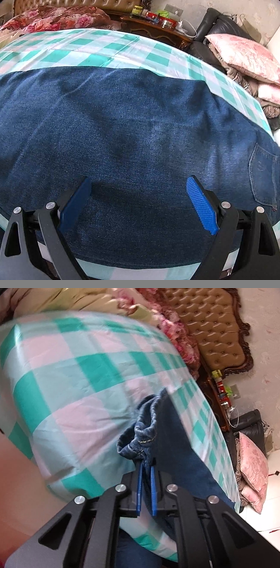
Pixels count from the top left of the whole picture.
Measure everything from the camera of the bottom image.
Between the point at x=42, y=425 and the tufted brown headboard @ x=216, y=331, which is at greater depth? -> the tufted brown headboard @ x=216, y=331
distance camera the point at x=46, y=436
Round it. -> 10 centimetres
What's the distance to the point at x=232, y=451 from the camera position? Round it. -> 92 centimetres
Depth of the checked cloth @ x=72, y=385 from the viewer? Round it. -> 12 centimetres
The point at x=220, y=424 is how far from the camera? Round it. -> 114 centimetres
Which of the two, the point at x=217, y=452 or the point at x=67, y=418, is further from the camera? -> the point at x=217, y=452
